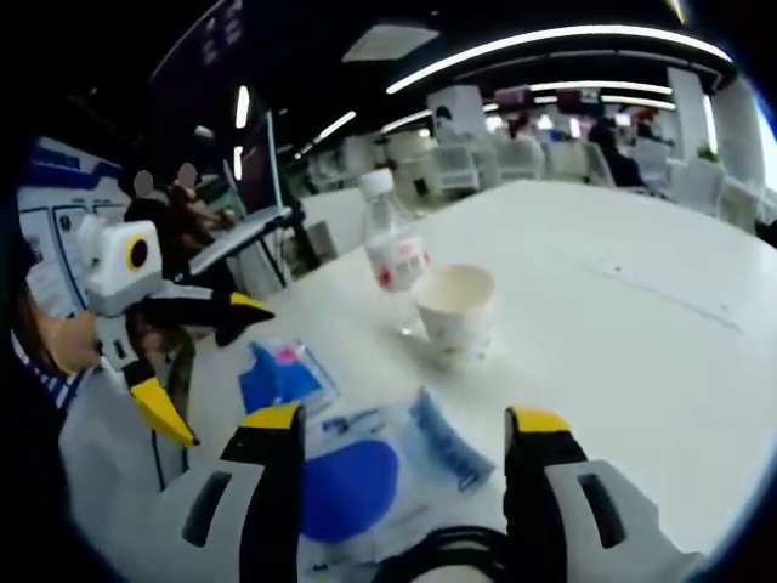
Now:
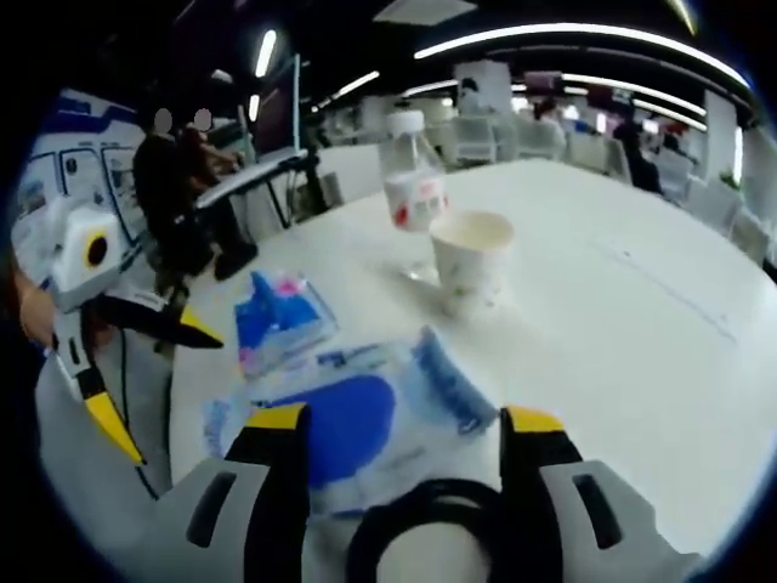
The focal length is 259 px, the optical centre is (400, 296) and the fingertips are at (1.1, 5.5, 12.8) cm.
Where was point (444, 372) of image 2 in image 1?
[441, 432]
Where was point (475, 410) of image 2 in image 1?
[472, 466]
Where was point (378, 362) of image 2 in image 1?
[379, 426]
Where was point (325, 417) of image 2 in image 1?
[335, 481]
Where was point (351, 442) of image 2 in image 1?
[361, 503]
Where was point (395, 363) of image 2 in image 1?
[395, 426]
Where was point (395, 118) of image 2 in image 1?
[366, 179]
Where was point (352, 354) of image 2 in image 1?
[354, 418]
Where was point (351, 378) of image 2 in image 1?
[355, 443]
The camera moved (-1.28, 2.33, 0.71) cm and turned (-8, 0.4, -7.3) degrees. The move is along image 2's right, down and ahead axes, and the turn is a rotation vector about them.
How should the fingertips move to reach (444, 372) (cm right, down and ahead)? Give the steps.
Match in image 1: (441, 432)
Lens distortion: noticeable, but triangulation still works here
Corrected for the turn = (441, 432) rotated by (8, -0.4, 7.3) degrees = (422, 392)
Parallax in x = 422 - 444 = -22 px
Pixels from centre = 422 - 400 = 22 px
Depth = (focal length * move right - pixels from centre * move ahead) / parallax = (259 * (-1.28) - 22 * 0.71) / (-22) = (-331.52 - 15.62) / (-22) = -347.14 / (-22) = 15.8 cm
Right of the camera ≈ 2.8 cm
Down from the camera ≈ 4.8 cm
From the fingertips = (right, down, depth) - fingertips = (2.8, 4.8, 15.8) - (1.1, 5.5, 12.8) = (1.7, -0.7, 3.0) cm
Between the fingers? no
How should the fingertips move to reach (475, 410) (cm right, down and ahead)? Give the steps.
Match in image 1: (472, 466)
Lens distortion: too large to triangulate
Estimated depth ≈ 13.3 cm
Right of the camera ≈ 4.3 cm
Down from the camera ≈ 6.5 cm
From the fingertips = (right, down, depth) - fingertips = (4.3, 6.5, 13.3) - (1.1, 5.5, 12.8) = (3.2, 1.0, 0.5) cm
Between the fingers? maybe
